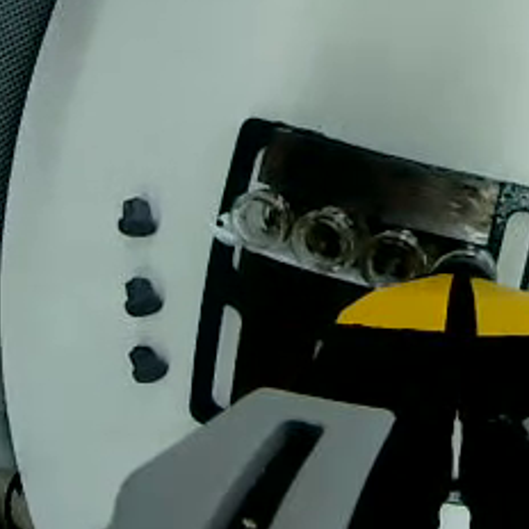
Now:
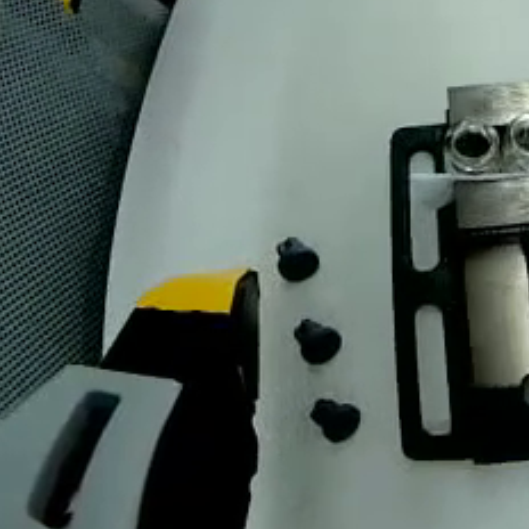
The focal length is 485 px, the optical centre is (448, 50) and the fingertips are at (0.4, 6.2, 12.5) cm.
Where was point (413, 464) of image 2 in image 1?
[198, 419]
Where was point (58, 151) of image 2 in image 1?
out of view
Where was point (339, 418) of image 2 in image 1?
[151, 367]
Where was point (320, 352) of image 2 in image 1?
[143, 309]
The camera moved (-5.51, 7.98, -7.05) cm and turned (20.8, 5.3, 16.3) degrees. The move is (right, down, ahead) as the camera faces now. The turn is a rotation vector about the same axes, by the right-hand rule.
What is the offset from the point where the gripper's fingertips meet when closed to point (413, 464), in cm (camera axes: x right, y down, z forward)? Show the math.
In image 1: (198, 419)
Lens distortion: too large to triangulate
Depth ≈ 14.1 cm
Right of the camera ≈ -1.4 cm
Down from the camera ≈ 16.5 cm
From the fingertips = (right, down, depth) - fingertips = (-1.4, 16.5, 14.1) - (0.4, 6.2, 12.5) = (-1.8, 10.3, 1.6) cm
Would the fingertips close on that exact spot? no
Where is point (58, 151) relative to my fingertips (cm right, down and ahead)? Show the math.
In image 1: out of view, so can't triangulate
Depth ≈ 21.2 cm
Right of the camera ≈ -23.0 cm
Down from the camera ≈ 5.9 cm
From the fingertips = (right, down, depth) - fingertips = (-23.0, 5.9, 21.2) - (0.4, 6.2, 12.5) = (-23.4, -0.3, 8.7) cm
Would the fingertips close on that exact spot? no
